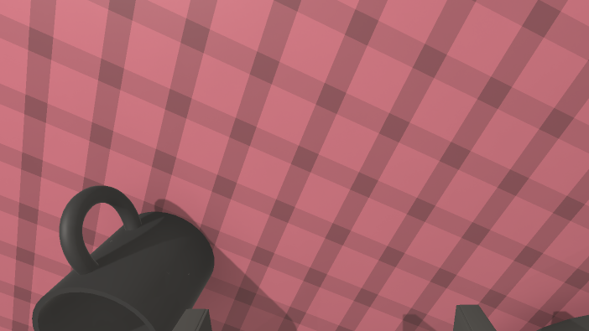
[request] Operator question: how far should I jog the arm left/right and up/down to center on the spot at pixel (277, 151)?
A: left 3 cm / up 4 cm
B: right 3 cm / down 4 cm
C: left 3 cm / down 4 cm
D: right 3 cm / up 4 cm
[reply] A
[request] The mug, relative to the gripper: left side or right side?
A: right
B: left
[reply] B
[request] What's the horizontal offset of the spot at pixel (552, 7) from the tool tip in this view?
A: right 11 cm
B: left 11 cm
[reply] A
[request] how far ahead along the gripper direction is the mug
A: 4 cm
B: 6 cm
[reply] B
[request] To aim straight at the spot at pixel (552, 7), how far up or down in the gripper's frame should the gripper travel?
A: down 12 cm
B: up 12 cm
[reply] B
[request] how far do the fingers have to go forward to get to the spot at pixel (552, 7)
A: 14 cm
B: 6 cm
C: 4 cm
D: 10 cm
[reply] D
